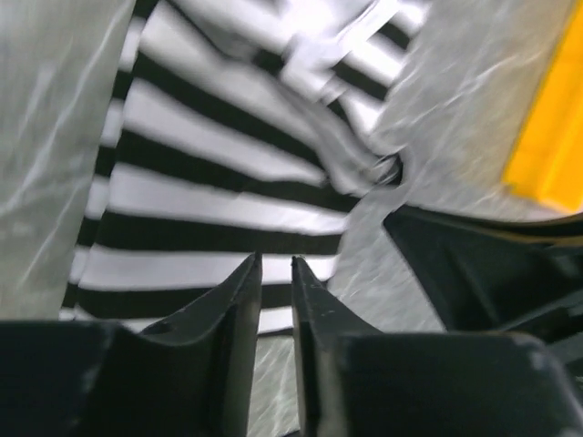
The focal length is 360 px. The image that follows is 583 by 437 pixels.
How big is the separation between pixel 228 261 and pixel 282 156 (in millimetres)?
77

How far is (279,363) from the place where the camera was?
33.7cm

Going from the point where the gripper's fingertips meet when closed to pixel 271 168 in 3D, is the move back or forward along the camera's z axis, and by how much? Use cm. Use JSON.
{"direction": "forward", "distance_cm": 7.7}

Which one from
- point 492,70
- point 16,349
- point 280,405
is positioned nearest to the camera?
point 16,349

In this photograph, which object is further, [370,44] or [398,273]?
[398,273]

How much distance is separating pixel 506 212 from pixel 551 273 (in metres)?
0.483

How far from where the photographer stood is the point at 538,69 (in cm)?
47.3

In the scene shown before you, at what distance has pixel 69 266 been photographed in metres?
0.190

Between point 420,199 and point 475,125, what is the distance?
11.6 centimetres

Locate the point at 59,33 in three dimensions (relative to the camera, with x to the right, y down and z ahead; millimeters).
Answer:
(-101, -82, 154)

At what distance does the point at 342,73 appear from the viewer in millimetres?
249

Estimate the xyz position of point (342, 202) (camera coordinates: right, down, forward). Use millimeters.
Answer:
(42, -14, 283)

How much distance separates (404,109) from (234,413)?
1.000 feet

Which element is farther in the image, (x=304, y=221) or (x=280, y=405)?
(x=280, y=405)

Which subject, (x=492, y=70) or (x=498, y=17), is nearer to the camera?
(x=498, y=17)

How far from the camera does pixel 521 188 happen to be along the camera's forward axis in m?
0.493

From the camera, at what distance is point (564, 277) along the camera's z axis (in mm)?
164

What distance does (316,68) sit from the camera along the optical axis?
229mm

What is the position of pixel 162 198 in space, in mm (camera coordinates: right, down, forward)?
(-69, -12, 191)

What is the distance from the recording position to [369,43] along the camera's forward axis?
253 mm

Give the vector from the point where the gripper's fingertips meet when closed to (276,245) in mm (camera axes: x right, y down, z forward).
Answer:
(-4, -1, 101)

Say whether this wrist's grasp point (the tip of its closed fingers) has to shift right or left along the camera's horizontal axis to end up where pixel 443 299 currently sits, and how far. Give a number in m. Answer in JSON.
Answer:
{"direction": "right", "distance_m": 0.090}

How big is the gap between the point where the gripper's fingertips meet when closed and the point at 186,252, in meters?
0.084

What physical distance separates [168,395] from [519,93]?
1.812 ft

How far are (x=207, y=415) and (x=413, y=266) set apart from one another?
0.163 metres

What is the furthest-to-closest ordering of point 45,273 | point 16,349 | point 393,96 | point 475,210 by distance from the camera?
point 475,210 > point 393,96 > point 45,273 > point 16,349

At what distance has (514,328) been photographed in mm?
173
